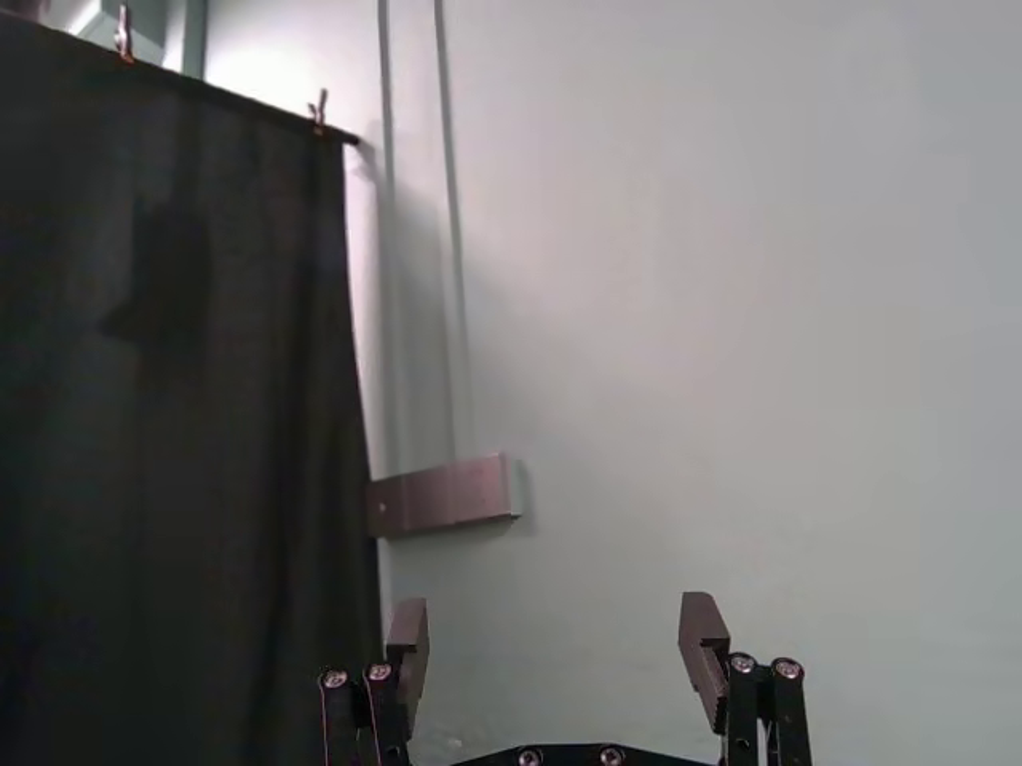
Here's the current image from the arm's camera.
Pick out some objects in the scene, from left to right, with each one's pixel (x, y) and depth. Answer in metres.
- clothespin: [123, 37], 0.932 m
- black curtain: [186, 548], 0.829 m
- clothespin: [316, 110], 1.143 m
- metal bracket: [471, 492], 0.866 m

